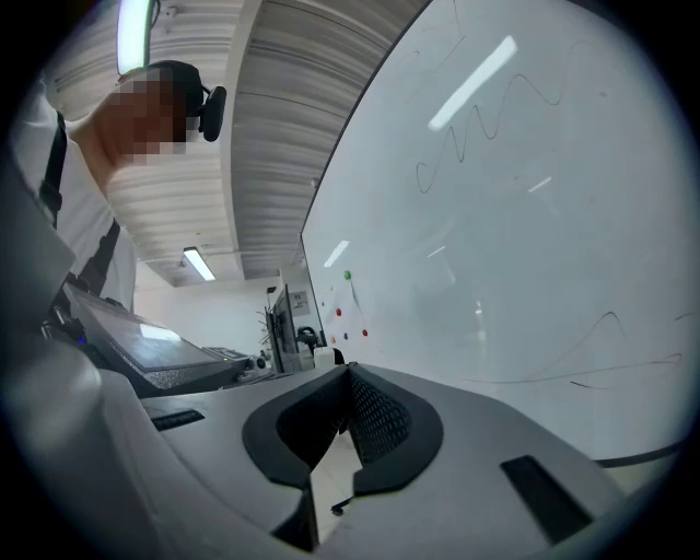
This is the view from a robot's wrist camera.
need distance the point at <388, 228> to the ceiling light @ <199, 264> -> ~3.25 m
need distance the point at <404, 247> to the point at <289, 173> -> ~2.14 m
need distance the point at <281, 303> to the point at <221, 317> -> ~2.50 m
